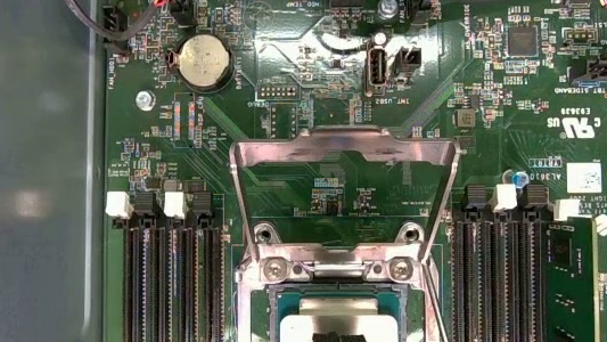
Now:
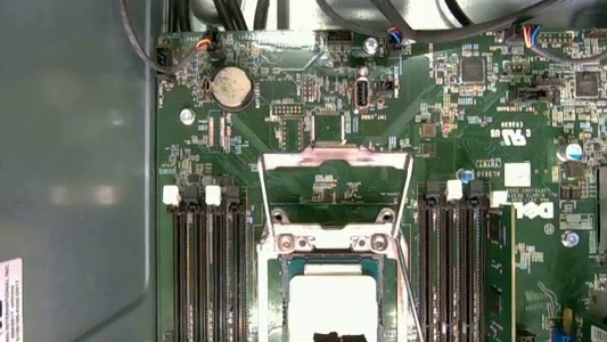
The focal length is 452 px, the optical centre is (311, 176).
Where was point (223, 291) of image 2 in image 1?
[191, 334]
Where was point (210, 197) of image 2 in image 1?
[170, 207]
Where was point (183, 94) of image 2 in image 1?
[141, 71]
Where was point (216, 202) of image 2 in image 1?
[180, 213]
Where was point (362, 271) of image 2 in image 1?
[378, 309]
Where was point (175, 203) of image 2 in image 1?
[124, 215]
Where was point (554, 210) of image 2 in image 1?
out of view
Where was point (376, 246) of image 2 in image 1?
[397, 274]
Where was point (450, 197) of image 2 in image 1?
[499, 207]
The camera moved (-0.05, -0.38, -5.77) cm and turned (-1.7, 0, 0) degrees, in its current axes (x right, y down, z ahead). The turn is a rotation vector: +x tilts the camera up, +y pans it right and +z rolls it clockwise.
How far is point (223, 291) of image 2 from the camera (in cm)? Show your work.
Same point in image 1: (191, 334)
Lens distortion: small
With the camera's turn undone = (191, 334) rotated by (1.7, 0, 0) degrees = (192, 319)
Disparity in x = 192 - 223 = -31 px
Pixels from centre = 192 - 311 = -119 px
Depth = (focal length × move right - pixels from centre × move ahead) / disparity = (452 × (-0.05) - (-119) × (-5.77)) / (-31) = (-22.6 - 686.63) / (-31) = -709.23 / (-31) = 22.9 cm
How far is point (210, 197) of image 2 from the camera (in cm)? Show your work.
Same point in image 1: (170, 207)
Lens distortion: small
With the camera's turn undone = (170, 207) rotated by (1.7, 0, 0) degrees = (170, 194)
Disparity in x = 170 - 210 = -40 px
Pixels from centre = 170 - 311 = -141 px
Depth = (focal length × move right - pixels from centre × move ahead) / disparity = (452 × (-0.05) - (-141) × (-5.77)) / (-40) = (-22.6 - 813.57) / (-40) = -836.17 / (-40) = 20.9 cm
